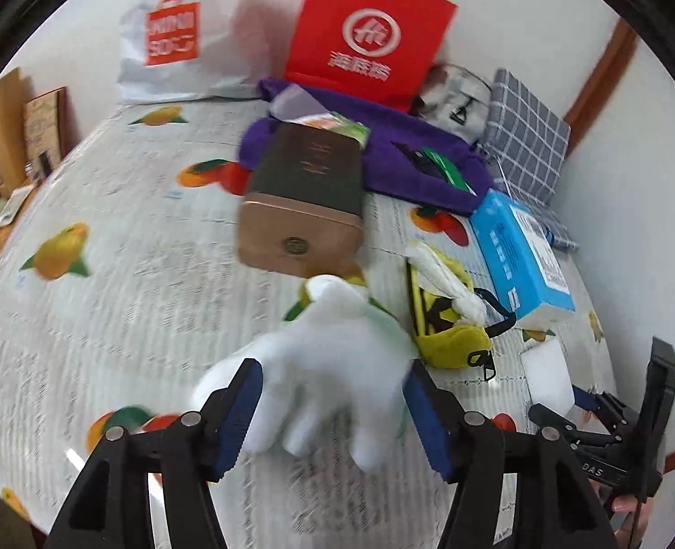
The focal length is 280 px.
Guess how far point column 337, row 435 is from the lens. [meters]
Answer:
0.149 meters
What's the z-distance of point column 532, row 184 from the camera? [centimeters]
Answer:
45.5 centimeters
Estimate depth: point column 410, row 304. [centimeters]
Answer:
20.8 centimeters
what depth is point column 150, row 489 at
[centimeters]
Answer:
9.3 centimeters
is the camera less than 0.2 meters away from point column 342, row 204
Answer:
yes
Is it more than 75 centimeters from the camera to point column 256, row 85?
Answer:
no
